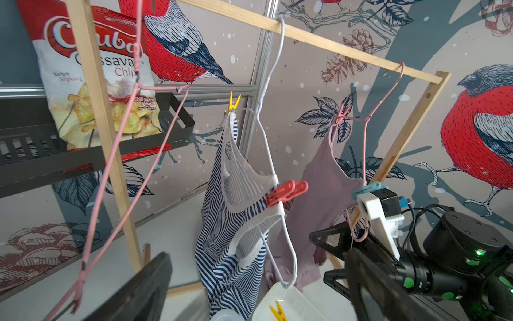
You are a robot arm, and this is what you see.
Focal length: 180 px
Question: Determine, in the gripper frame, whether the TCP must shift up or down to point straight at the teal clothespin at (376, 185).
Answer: It's down.

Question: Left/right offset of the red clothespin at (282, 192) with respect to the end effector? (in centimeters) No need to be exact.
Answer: Probably 4 centimeters to the right.

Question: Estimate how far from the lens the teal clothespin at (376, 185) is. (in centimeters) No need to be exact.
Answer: Somewhere near 29 centimeters.

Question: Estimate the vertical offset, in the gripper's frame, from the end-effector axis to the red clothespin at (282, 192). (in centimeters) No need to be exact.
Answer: You'd move 7 centimeters down.

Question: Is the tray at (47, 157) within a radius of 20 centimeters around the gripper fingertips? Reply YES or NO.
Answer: NO.

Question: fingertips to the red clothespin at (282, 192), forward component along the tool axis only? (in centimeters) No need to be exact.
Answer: Close to 15 centimeters.

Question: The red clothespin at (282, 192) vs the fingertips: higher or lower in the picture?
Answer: In the picture, the red clothespin at (282, 192) appears higher than the fingertips.

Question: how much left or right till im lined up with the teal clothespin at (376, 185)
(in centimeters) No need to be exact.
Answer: Best guess: 20 centimeters to the right.

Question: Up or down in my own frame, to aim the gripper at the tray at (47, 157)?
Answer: It's down in the gripper's frame.

